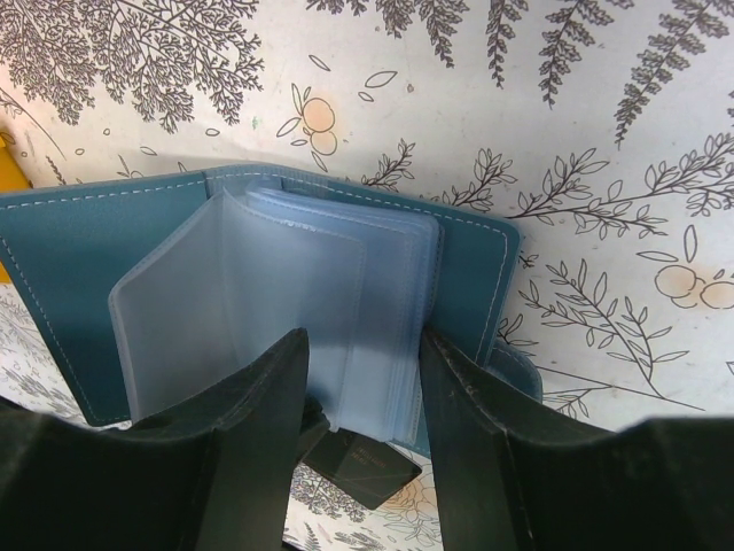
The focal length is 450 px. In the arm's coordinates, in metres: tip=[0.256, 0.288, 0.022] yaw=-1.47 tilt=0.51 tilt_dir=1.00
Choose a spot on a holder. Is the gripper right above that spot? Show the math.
Holder: pixel (310, 276)
Where the gripper would land: (363, 339)
Error right in the picture: about -0.016 m
Error up in the picture: about 0.024 m
Picture right, in the arm's axes = (cos(yaw), sin(yaw)) = (cos(-1.47), sin(-1.47)) = (0.101, -0.995)
Picture up, in the arm's axes = (-sin(yaw), cos(yaw)) = (0.995, 0.101)
Move = error right * picture right + error up * picture up = -0.016 * (0.101, -0.995) + 0.024 * (0.995, 0.101) = (0.022, 0.018) m
Target = tip + move = (0.256, 0.288) + (0.022, 0.018) = (0.278, 0.306) m
Distance to move = sqrt(0.022^2 + 0.018^2) = 0.028 m
Lined up (within 0.02 m)? 0.028 >= 0.02, so no
